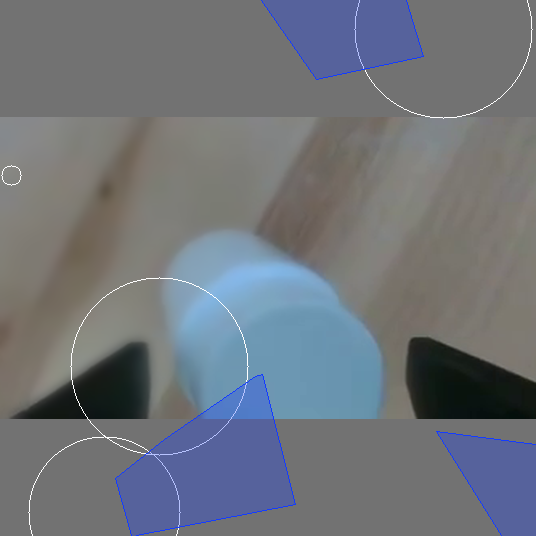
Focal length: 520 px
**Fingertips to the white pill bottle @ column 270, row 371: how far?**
22 millimeters

